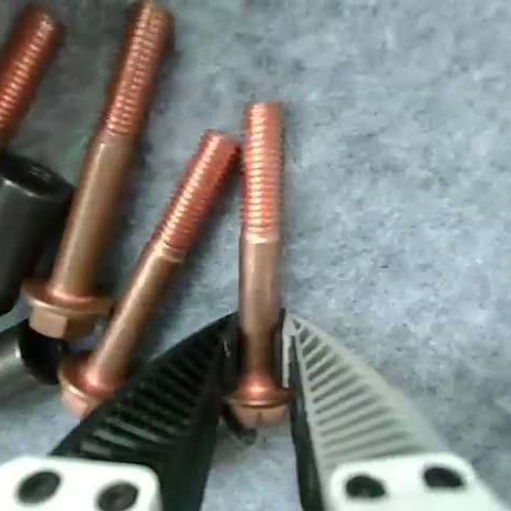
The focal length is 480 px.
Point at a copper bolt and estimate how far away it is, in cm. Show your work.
Location: (67, 308)
Edge pixels: (51, 337), (171, 33)
Size in the image = √((171 - 51)² + (337 - 33)²) = 327 px
Physical size ≈ 7.5 cm
Distance from the camera = focal length · physical size / size in the image = 480 · 7.5 / 327 = 11.0 cm
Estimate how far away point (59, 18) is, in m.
0.108
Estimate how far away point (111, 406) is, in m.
0.091
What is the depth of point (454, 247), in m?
0.118
